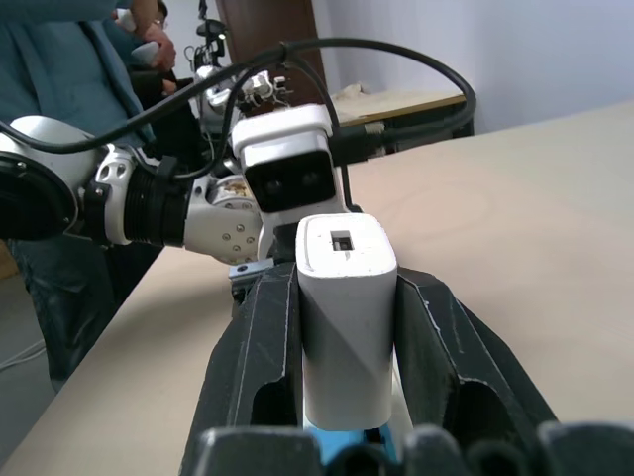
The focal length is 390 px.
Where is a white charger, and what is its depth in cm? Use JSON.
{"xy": [344, 298], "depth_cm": 8.3}
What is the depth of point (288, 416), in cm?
6.2
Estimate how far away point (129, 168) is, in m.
0.27
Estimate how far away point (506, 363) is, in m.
0.06
